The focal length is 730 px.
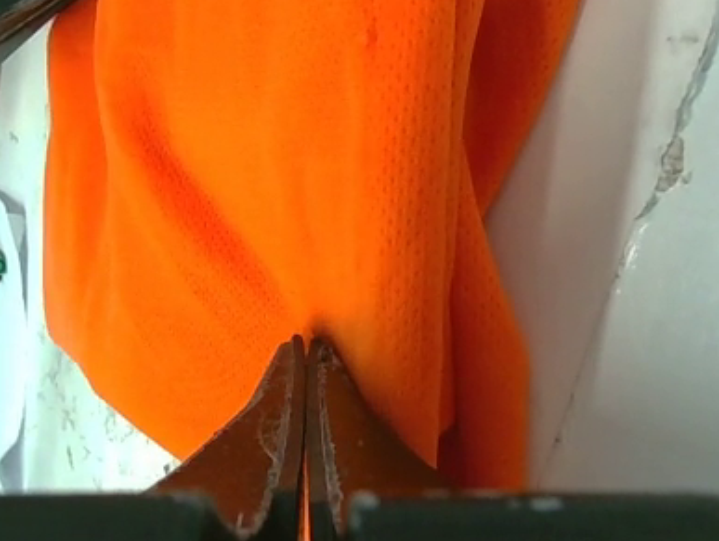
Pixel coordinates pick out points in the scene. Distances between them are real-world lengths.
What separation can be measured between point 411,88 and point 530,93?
0.066 feet

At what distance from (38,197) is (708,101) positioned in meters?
0.359

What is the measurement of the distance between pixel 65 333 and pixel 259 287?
0.417ft

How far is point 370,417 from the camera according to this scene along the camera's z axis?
10.4 cm

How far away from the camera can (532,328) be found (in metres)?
0.116

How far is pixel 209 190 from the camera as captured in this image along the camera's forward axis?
0.166 m

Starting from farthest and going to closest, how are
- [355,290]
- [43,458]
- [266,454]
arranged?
1. [43,458]
2. [355,290]
3. [266,454]

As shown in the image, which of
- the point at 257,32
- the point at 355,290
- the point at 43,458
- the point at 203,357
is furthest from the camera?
the point at 43,458

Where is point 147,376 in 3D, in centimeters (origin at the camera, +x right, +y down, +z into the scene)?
(-5.6, 2.8, 19.0)

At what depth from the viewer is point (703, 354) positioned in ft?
0.309

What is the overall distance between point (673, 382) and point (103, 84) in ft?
0.525

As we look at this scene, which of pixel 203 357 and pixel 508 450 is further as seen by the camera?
pixel 203 357

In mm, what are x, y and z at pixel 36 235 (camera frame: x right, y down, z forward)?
(-175, -19, 381)

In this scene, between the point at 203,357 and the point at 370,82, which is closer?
the point at 370,82

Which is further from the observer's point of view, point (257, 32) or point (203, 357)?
point (203, 357)

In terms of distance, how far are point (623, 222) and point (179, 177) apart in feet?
0.359

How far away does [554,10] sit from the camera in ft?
0.349

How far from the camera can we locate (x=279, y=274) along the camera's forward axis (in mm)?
146

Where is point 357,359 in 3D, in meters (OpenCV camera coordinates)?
(0.000, 0.014, 0.116)

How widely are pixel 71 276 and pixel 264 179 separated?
13.1cm

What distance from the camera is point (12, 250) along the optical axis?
1.400 ft

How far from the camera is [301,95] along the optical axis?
12.0 cm

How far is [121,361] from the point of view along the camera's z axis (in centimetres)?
19.9
